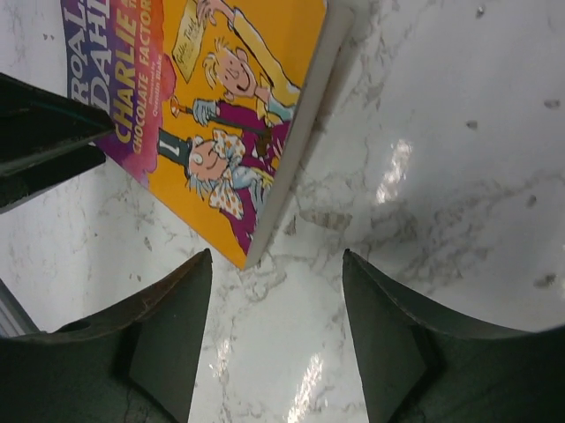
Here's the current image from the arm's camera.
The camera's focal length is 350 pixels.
The side offset from the fingertips to the yellow-purple Roald Dahl book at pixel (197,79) works out to 38 mm left.
The axial distance from the jaws to the yellow-purple Roald Dahl book is 77 mm.
